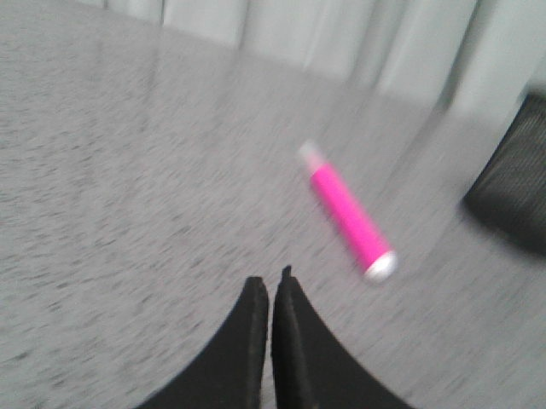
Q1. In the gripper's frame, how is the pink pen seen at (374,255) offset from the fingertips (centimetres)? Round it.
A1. right 6, down 5 and forward 11

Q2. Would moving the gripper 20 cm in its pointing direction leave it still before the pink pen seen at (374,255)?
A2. no

